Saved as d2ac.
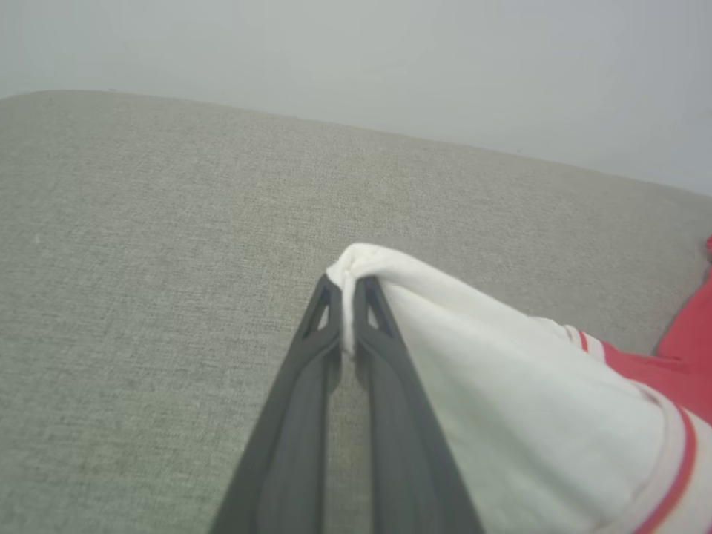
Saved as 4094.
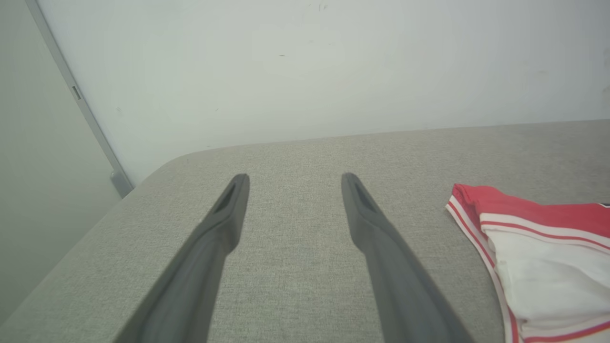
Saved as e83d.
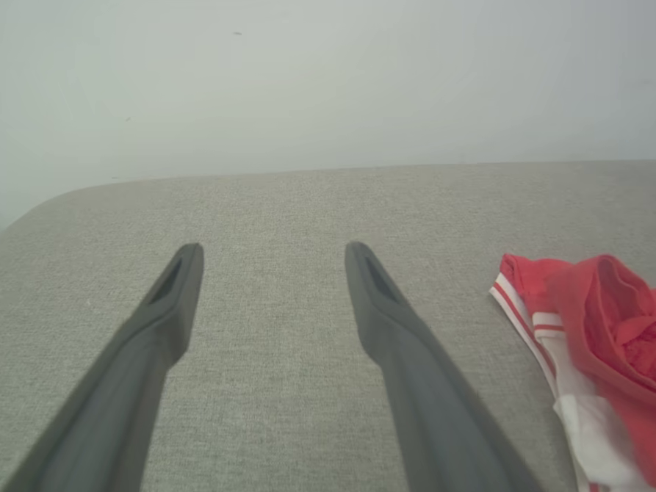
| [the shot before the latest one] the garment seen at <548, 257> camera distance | 0.175 metres |
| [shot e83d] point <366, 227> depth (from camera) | 0.339 metres |
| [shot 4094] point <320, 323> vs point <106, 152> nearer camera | point <320, 323> |
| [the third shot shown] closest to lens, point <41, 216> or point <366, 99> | point <41, 216> |
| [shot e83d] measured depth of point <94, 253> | 0.316 metres |
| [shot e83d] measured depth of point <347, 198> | 0.394 metres |
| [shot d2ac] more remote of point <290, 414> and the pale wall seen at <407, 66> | the pale wall seen at <407, 66> |
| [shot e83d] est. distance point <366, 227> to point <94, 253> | 0.258 metres |
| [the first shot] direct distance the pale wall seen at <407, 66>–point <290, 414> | 0.540 metres |
